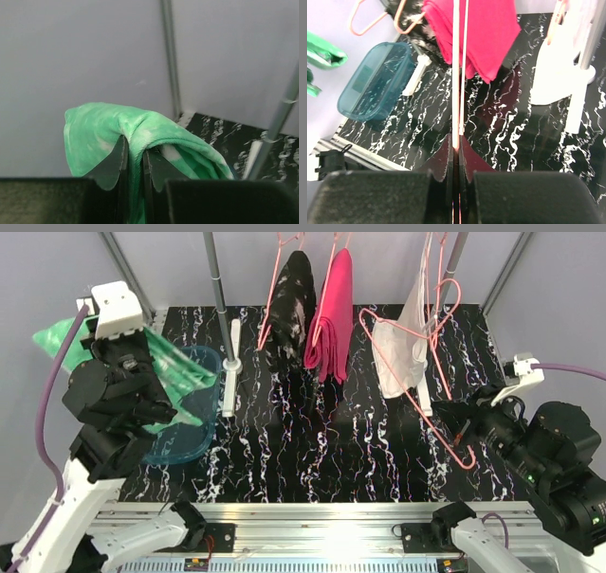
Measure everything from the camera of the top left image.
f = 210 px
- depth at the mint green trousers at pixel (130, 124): 12.4 centimeters
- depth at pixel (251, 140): 75.2 centimeters
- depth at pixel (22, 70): 34.2 centimeters
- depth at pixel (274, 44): 58.0 centimeters
